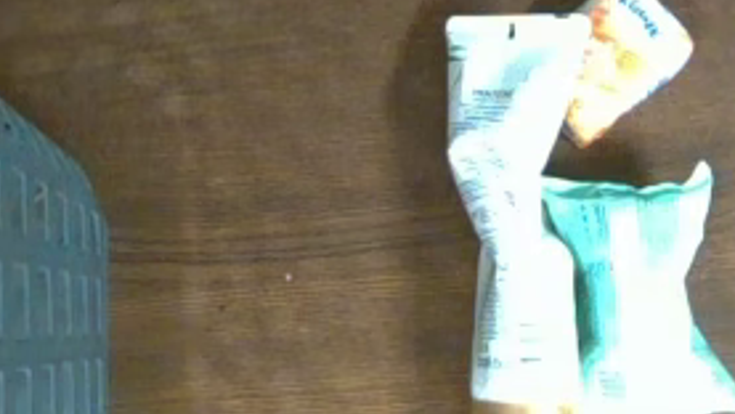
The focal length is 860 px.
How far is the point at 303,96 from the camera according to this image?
454mm

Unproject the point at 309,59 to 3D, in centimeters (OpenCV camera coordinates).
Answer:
(-3.1, -7.9, 45.6)

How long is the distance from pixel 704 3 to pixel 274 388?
29.6cm

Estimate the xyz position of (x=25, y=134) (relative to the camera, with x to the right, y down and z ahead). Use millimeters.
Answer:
(-136, -29, 343)

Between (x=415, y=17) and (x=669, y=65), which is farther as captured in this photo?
(x=415, y=17)

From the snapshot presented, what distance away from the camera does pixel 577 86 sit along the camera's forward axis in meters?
0.411

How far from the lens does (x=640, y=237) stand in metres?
0.382

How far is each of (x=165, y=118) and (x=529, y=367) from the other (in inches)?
8.96

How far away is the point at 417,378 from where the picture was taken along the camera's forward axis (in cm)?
43.0

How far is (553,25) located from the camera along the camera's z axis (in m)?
0.397

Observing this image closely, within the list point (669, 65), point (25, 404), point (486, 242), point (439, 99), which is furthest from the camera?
point (439, 99)

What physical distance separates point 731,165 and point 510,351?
0.507ft

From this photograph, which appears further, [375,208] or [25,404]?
[375,208]

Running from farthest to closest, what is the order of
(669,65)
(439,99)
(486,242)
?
(439,99) → (669,65) → (486,242)

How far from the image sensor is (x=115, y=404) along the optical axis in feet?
1.449

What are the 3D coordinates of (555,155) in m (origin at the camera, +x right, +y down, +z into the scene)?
(0.096, -0.027, 0.437)

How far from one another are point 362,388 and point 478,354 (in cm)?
7.3

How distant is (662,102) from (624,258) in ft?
0.331

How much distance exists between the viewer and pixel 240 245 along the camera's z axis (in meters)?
0.446

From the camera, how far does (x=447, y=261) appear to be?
43.6 cm

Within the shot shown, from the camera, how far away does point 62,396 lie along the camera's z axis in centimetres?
36.4

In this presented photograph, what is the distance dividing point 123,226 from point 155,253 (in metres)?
0.023

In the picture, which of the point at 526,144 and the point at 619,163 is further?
the point at 619,163
